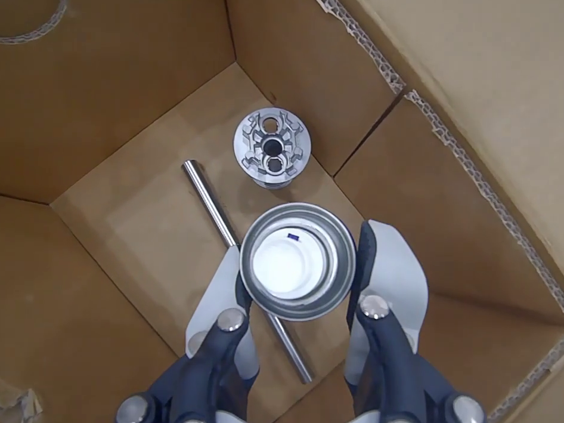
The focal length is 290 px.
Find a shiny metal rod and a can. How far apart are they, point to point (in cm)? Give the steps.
Shiny metal rod: at (191, 167), depth ≈ 25.2 cm
Can: at (297, 251), depth ≈ 9.2 cm
Gap across the image ≈ 12.2 cm
Depth gap = 25.2 − 9.2 = 16.0 cm
Total distance = √(gap across the image² + depth gap²) = √(12.2² + 16.0²) = 20.1 cm
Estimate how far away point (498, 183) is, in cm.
12.9
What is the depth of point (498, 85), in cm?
11.7
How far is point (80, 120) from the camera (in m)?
0.200
